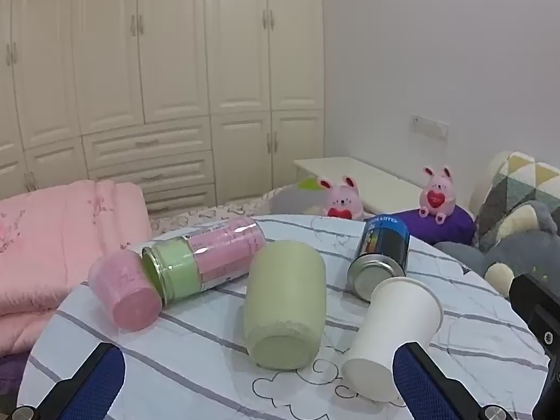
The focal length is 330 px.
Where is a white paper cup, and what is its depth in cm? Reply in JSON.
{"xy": [405, 313], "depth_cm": 23.7}
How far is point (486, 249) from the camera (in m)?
0.76
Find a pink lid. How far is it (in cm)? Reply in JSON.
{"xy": [118, 282], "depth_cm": 30.0}
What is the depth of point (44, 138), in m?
1.54
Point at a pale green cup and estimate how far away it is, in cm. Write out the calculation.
Pixel: (285, 291)
Opposite edges: (244, 303), (325, 307)
Size in pixels = √((325 − 244)² + (307 − 303)²) = 81 px
Actual size ≈ 7.0 cm
Distance = focal length × actual size / size in pixels = 330 × 7.0 / 81 = 28.5 cm
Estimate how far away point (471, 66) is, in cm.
92.2
